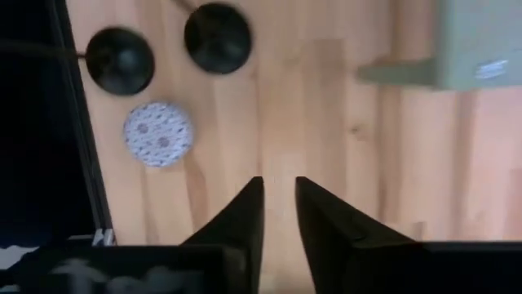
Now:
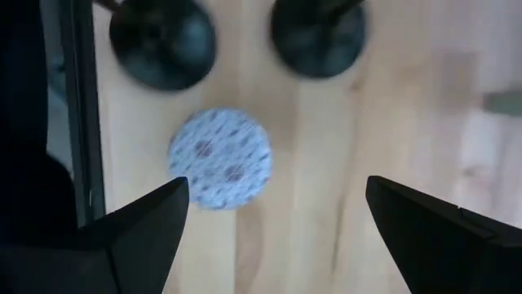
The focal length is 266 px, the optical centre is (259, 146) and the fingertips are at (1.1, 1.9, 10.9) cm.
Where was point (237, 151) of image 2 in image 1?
[163, 128]
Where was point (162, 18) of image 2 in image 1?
[109, 50]
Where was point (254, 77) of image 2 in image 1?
[181, 79]
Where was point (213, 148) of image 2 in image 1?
[148, 127]
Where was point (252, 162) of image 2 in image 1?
[173, 134]
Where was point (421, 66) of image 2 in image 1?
[300, 54]
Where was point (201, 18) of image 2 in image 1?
[134, 46]
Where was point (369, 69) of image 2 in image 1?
[260, 62]
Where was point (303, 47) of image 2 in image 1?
[205, 56]
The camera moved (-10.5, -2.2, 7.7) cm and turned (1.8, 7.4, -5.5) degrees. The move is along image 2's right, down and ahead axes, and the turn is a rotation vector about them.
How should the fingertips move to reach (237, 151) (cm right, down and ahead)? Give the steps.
Match in image 1: (163, 128)
Lens distortion: small
Without the rotation = (163, 128) rotated by (-1.8, -7.4, 5.5) degrees = (124, 124)
Disparity in x = 124 - 237 = -113 px
Pixels from centre = 124 - 259 = -135 px
Depth = (focal length * move right - pixels from centre * move ahead) / disparity = (266 * (-10.5) - (-135) * 7.7) / (-113) = (-2793 - (-1039.5)) / (-113) = -1753.5 / (-113) = 15.5 cm
Right of the camera = (x - centre x) * depth / focal length = (237 - 259) * 15.5 / 266 = -1.3 cm
Down from the camera = (y - centre y) * depth / focal length = (151 - 146) * 15.5 / 266 = 0.3 cm
From the fingertips = (right, down, depth) - fingertips = (-1.3, 0.3, 15.5) - (1.1, 1.9, 10.9) = (-2.4, -1.6, 4.6) cm
Would the fingertips close on that exact spot? no
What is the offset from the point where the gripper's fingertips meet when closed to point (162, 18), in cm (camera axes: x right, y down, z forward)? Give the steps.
Match in image 1: (109, 50)
Lens distortion: small
Without the rotation = (109, 50) rotated by (-1.8, -7.4, 5.5) degrees = (73, 35)
Disparity in x = 73 - 162 = -89 px
Pixels from centre = 73 - 259 = -186 px
Depth = (focal length * move right - pixels from centre * move ahead) / disparity = (266 * (-10.5) - (-186) * 7.7) / (-89) = (-2793 - (-1432.2)) / (-89) = -1360.8 / (-89) = 15.3 cm
Right of the camera = (x - centre x) * depth / focal length = (162 - 259) * 15.3 / 266 = -5.6 cm
Down from the camera = (y - centre y) * depth / focal length = (18 - 146) * 15.3 / 266 = -7.4 cm
From the fingertips = (right, down, depth) - fingertips = (-5.6, -7.4, 15.3) - (1.1, 1.9, 10.9) = (-6.7, -9.3, 4.4) cm
Would the fingertips close on that exact spot? no
